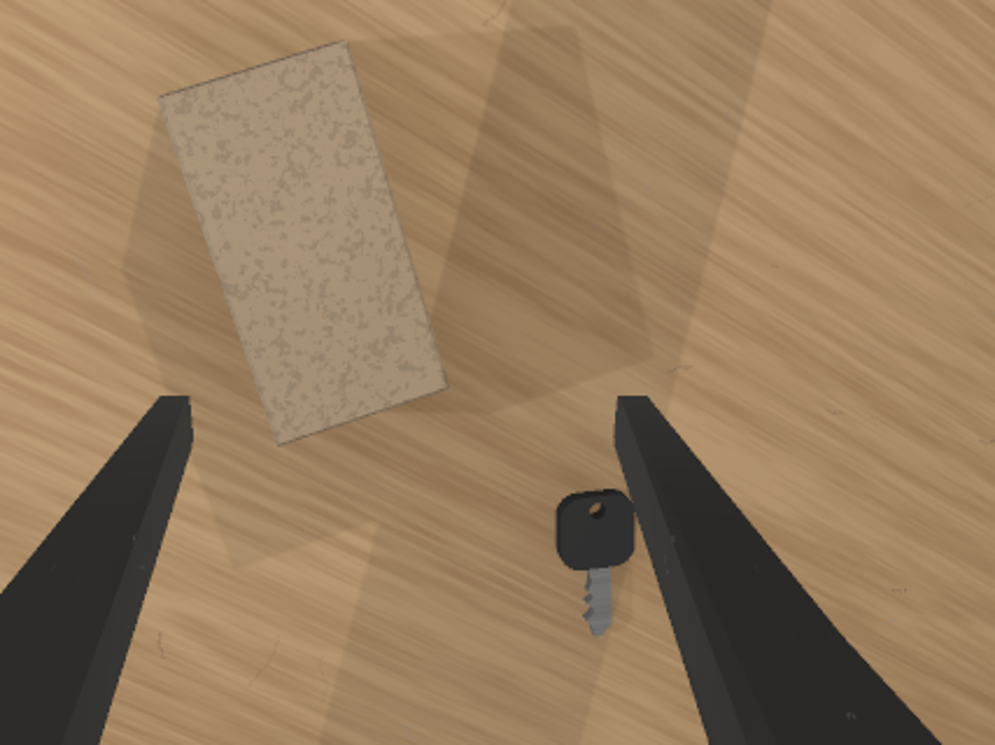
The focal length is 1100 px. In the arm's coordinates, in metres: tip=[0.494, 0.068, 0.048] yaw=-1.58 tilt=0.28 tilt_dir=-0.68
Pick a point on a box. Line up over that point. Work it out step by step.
Box: at (306, 240)
Going straight down, the gripper lands at: (325, 279)
Gap right in the picture ≈ -0.003 m
Gap up in the picture ≈ 0.008 m
Picture right, in the arm's axes = (cos(yaw), sin(yaw)) = (cos(-1.58), sin(-1.58)) = (-0.009, -1.000)
Picture up, in the arm's axes = (-sin(yaw), cos(yaw)) = (1.000, -0.009)
Move = gap right × picture right + gap up × picture up = -0.003 × (-0.009, -1.000) + 0.008 × (1.000, -0.009) = (0.008, 0.003) m
New position = tip + move = (0.494, 0.068) + (0.008, 0.003) = (0.502, 0.071) m
Distance to move = √(0.008² + 0.003²) = 0.009 m
Already lined up (within 0.02 m)? 0.009 < 0.02, so yes
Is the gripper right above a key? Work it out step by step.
Key: at (595, 545)
Going straight down, the gripper lands at: (325, 279)
Gap right in the picture ≈ 0.067 m
Gap up in the picture ≈ -0.072 m
Picture right, in the arm's axes = (cos(yaw), sin(yaw)) = (cos(-1.58), sin(-1.58)) = (-0.009, -1.000)
Picture up, in the arm's axes = (-sin(yaw), cos(yaw)) = (1.000, -0.009)
Move = gap right × picture right + gap up × picture up = 0.067 × (-0.009, -1.000) + (-0.072) × (1.000, -0.009) = (-0.073, -0.066) m
New position = tip + move = (0.494, 0.068) + (-0.073, -0.066) = (0.421, 0.002) m
Distance to move = √((-0.073)² + (-0.066)²) = 0.098 m
Lined up (within 0.02 m)? 0.098 ≥ 0.02, so no
